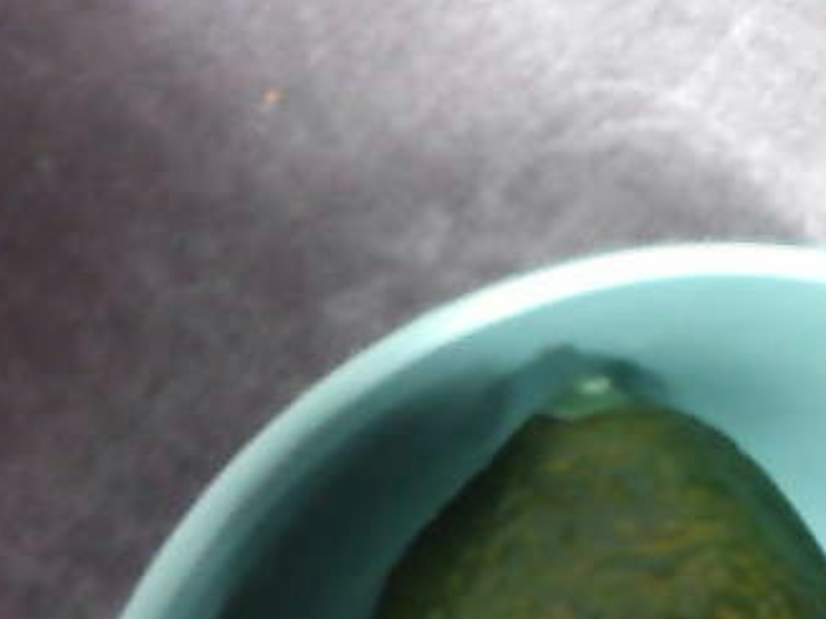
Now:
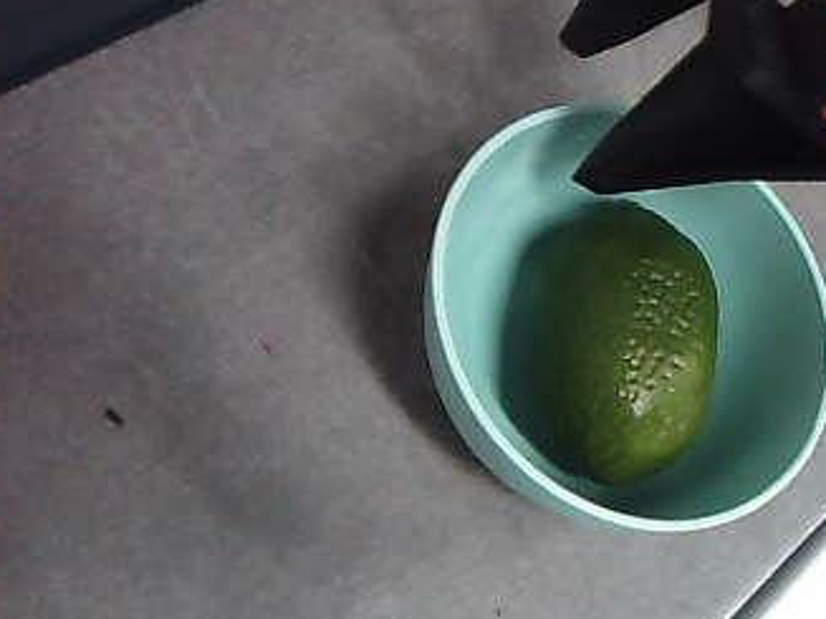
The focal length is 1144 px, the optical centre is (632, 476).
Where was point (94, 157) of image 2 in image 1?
out of view
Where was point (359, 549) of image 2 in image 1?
out of view
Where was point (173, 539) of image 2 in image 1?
out of view
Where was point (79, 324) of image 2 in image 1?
out of view
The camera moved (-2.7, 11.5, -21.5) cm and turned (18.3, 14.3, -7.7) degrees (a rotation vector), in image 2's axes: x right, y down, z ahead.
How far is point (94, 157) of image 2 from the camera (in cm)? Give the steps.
Match in image 1: out of view, so can't triangulate
Estimated depth ≈ 30.5 cm
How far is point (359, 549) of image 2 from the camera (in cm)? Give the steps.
Match in image 1: out of view, so can't triangulate
Estimated depth ≈ 31.3 cm
